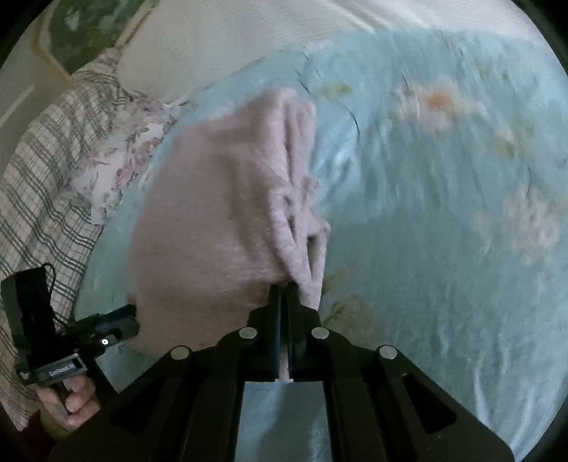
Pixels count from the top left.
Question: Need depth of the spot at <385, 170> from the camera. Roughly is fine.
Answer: 0.15 meters.

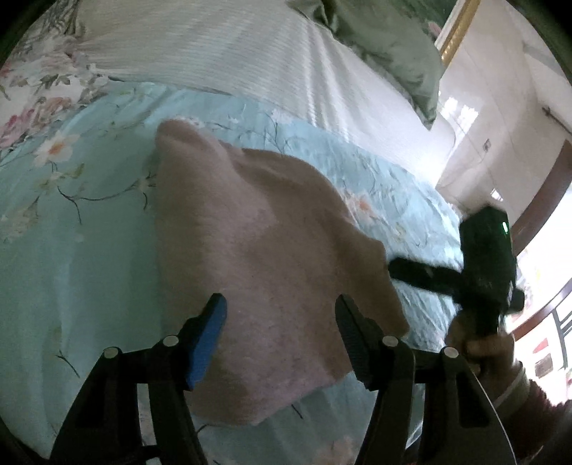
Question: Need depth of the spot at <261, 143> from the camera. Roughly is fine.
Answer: 0.39 meters.

